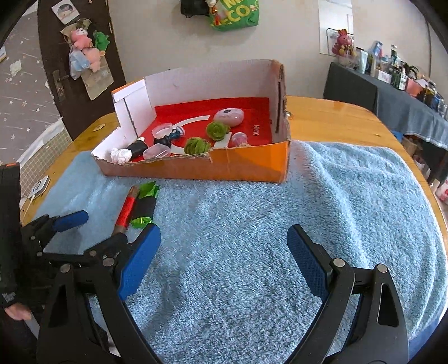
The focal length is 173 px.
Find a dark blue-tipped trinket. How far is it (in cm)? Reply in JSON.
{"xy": [172, 136], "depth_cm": 26.2}
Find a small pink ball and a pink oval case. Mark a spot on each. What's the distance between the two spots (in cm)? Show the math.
Small pink ball: pixel (240, 139), depth ~ 21.7 cm
Pink oval case: pixel (228, 116), depth ~ 26.8 cm
Gap across the image ~ 5.1 cm
Depth gap = 26.8 - 21.7 = 5.1 cm
Total distance = sqrt(gap across the image**2 + depth gap**2) = sqrt(5.1**2 + 5.1**2) = 7.2 cm
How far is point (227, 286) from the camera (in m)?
0.116
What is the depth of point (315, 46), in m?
0.839
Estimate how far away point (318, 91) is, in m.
1.089
